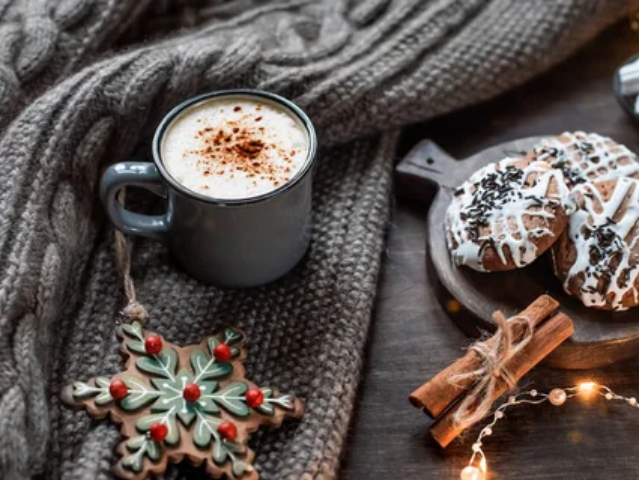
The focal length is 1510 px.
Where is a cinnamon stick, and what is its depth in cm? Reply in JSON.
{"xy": [471, 363], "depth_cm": 73.2}
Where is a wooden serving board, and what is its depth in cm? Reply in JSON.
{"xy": [537, 276], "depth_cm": 77.2}
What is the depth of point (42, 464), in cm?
67.8
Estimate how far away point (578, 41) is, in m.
0.87
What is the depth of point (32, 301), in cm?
70.4
